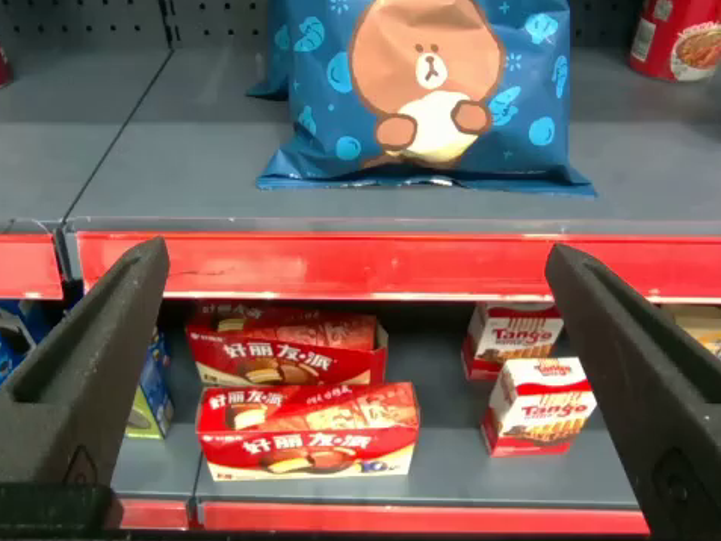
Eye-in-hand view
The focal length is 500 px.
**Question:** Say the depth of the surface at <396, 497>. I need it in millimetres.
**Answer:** About 606 mm.

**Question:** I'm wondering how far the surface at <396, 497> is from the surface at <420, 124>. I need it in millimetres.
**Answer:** Looks like 473 mm.

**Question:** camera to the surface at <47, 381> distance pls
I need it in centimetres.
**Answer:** About 7.8 cm from the camera.

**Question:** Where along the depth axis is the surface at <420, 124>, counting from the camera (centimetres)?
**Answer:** Looks like 30.0 cm.

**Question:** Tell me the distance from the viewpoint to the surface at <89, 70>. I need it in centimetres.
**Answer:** 45.8 cm, roughly.

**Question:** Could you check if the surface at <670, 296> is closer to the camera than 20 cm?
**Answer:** no

